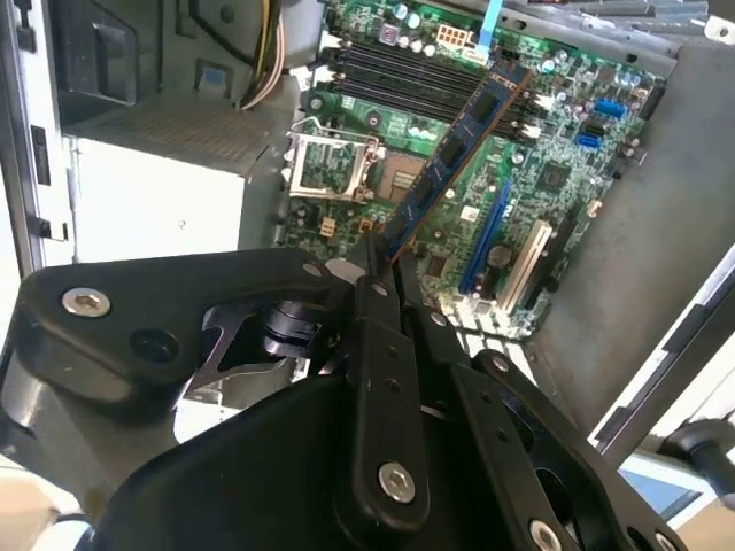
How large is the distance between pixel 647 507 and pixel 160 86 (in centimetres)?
36.1

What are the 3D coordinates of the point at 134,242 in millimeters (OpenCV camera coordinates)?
(-116, -16, 226)

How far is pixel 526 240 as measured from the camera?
37.9 centimetres

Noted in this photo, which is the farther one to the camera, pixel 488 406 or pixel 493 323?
pixel 493 323

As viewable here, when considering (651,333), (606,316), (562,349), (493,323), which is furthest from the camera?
(493,323)

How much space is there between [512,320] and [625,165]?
0.160 metres

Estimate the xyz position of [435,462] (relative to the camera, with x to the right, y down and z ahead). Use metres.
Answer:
(0.012, 0.032, 0.078)

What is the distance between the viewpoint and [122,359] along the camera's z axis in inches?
2.51

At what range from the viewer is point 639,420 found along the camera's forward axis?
26.5 centimetres

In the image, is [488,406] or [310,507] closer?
[310,507]

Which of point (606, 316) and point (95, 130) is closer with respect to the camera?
point (95, 130)

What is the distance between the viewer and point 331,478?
0.220 ft

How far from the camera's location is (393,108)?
0.326 meters

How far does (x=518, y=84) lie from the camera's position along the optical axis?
0.128 meters

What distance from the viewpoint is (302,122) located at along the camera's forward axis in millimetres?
310

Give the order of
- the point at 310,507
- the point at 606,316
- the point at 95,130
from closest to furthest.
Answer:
the point at 310,507
the point at 95,130
the point at 606,316

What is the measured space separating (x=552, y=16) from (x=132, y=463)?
0.354 m

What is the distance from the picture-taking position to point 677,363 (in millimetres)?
243

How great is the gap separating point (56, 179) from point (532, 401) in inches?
8.41

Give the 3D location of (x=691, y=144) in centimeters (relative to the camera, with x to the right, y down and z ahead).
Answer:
(20.6, -8.3, 28.5)

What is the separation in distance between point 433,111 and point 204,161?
0.177 metres

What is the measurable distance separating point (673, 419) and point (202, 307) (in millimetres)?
596

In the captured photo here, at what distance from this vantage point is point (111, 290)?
0.074 m
